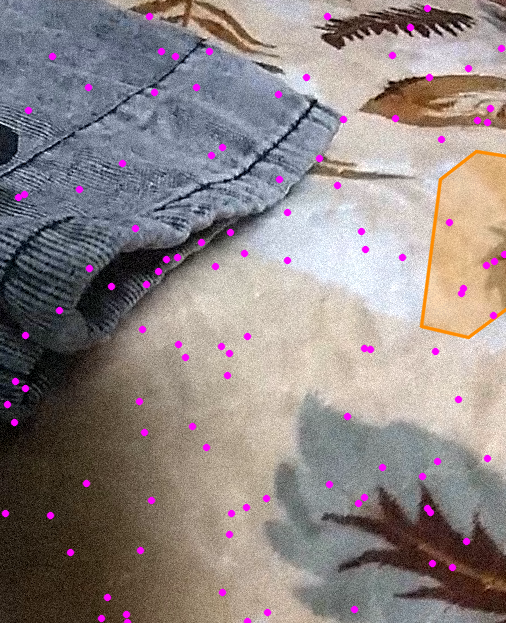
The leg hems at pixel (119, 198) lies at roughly 0.143 m from the camera.
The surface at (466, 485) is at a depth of 0.125 m.
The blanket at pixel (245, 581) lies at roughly 0.102 m from the camera.
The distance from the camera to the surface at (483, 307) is 0.167 m.
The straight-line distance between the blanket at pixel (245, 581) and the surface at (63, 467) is 0.045 m.
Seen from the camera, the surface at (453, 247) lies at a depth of 0.185 m.
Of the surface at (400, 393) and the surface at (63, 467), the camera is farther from the surface at (400, 393).
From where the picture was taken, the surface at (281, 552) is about 0.107 m away.
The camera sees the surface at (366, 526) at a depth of 0.114 m.
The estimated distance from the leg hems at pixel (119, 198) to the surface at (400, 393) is 0.090 m.
